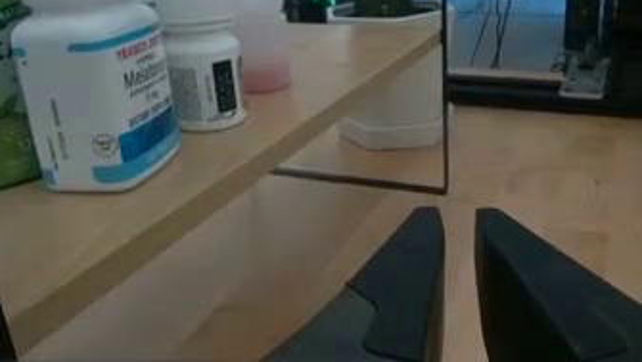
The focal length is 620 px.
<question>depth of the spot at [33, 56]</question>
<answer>About 0.214 m</answer>
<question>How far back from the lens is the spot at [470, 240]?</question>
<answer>About 0.466 m</answer>
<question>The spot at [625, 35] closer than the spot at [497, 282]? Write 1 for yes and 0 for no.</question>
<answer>0</answer>
